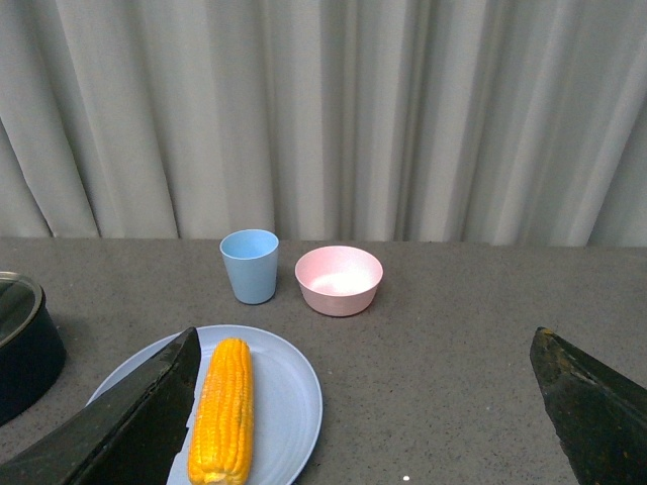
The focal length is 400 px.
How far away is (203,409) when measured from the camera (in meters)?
0.355

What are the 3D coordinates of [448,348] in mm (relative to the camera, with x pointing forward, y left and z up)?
(482, -149, -121)

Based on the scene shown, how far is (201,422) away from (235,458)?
0.046 m

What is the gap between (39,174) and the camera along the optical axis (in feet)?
2.087

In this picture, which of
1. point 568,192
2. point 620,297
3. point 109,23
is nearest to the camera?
point 109,23

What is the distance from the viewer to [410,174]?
2.271ft

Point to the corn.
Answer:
(224, 409)

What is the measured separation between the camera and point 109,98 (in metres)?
0.578

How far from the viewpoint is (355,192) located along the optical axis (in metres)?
0.711

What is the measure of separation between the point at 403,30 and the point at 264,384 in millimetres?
494

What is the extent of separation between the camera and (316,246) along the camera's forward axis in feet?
2.319

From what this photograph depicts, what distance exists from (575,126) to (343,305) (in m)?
0.474

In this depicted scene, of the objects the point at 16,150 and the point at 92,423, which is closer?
the point at 92,423

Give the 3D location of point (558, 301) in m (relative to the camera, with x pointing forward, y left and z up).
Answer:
(0.564, -0.331, -0.077)

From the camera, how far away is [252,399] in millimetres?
382

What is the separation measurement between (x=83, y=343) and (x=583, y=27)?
790 millimetres

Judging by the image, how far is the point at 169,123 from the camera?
0.626m

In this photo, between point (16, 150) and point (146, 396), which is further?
point (16, 150)
